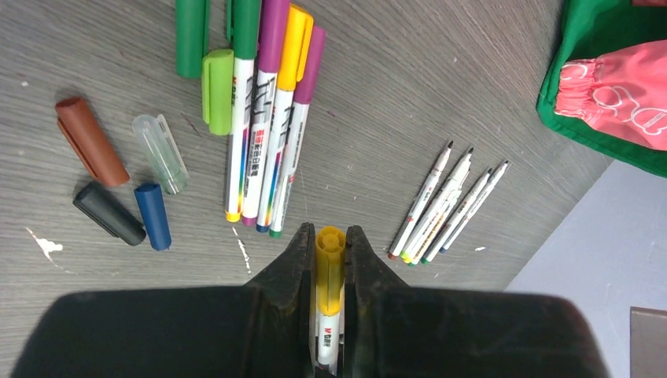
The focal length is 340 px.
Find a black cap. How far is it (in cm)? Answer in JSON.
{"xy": [96, 202], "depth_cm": 16.1}
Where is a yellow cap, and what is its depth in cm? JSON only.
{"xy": [300, 20], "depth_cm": 16.6}
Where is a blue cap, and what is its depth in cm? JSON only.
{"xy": [146, 192], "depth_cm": 16.9}
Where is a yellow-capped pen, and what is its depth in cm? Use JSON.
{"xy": [329, 239], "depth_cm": 12.0}
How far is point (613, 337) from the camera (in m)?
0.603
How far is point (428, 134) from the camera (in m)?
0.288
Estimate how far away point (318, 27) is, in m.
0.173
